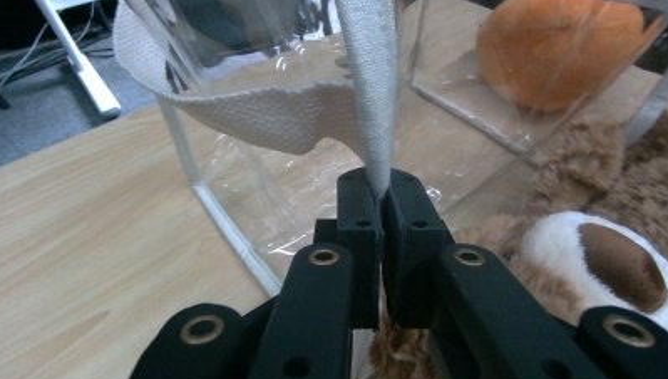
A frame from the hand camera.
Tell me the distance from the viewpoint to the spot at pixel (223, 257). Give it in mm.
260 millimeters
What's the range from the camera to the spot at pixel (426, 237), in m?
0.076 meters
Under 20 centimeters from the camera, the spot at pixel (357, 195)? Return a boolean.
true
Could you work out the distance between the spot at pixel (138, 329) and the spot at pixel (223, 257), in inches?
2.6 inches
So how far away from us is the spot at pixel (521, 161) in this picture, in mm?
313 millimeters
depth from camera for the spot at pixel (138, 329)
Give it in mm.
229 millimeters
